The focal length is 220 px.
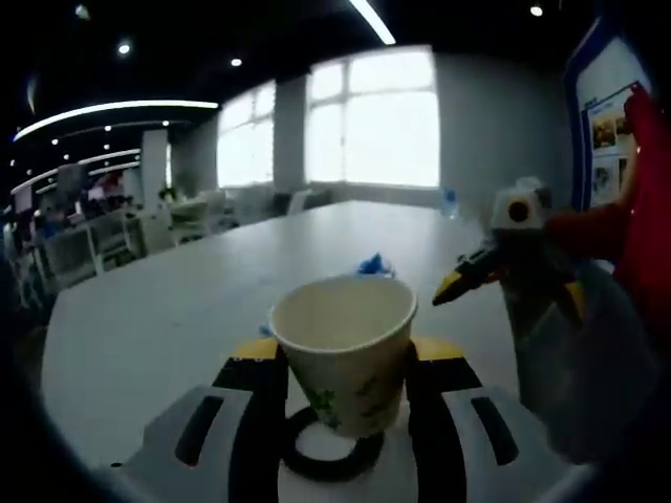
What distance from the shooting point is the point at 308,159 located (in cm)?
285.8

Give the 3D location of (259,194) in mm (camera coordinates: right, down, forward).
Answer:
(-1004, -613, 2449)

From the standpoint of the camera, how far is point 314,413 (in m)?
0.207

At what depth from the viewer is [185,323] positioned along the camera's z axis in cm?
34.3

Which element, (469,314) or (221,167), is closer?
(469,314)

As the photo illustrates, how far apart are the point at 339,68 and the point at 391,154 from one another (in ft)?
4.792

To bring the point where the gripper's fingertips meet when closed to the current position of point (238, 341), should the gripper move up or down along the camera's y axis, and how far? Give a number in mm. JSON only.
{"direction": "down", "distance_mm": 110}

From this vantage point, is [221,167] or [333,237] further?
[221,167]

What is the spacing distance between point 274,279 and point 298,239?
36.8 cm

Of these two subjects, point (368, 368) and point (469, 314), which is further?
point (469, 314)

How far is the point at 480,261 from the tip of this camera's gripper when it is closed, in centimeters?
19.8

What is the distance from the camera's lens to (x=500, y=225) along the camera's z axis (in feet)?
0.731

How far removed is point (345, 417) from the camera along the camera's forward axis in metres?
0.086

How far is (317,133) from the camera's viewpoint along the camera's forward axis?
2.705 metres

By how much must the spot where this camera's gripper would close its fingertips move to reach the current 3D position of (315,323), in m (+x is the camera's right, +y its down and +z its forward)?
(-0.015, -0.004, 0.003)

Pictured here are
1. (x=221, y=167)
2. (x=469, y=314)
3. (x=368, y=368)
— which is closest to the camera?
(x=368, y=368)

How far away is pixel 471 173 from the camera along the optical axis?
1941mm

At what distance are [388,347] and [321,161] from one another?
9.766 ft

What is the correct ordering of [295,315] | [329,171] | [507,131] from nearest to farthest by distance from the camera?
[295,315] → [507,131] → [329,171]

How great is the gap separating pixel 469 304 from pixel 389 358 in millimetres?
444

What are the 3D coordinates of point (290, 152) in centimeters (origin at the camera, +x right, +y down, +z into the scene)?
(-76.8, -134.4, 293.0)

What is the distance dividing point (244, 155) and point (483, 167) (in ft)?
11.999

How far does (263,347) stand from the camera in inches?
3.75

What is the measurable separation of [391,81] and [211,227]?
2743mm

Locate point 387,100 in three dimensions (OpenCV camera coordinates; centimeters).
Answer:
(49.5, -169.0, 214.1)

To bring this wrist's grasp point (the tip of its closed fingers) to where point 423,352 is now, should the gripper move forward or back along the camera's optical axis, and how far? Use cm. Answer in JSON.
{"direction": "back", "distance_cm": 3.6}

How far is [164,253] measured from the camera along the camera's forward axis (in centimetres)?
71.1
